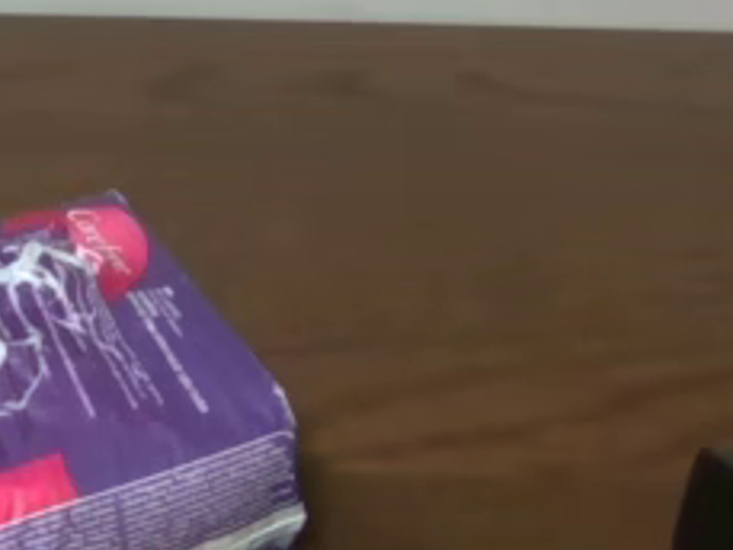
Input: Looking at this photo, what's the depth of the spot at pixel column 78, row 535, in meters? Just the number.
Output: 0.228
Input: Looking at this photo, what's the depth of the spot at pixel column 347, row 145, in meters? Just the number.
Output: 0.484
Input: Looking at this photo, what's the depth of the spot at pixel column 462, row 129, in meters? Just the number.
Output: 0.510
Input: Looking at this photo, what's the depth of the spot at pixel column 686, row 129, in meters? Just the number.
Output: 0.534
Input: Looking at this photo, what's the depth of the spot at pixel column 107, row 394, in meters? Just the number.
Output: 0.247
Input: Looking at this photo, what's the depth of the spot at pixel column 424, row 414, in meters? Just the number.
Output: 0.351
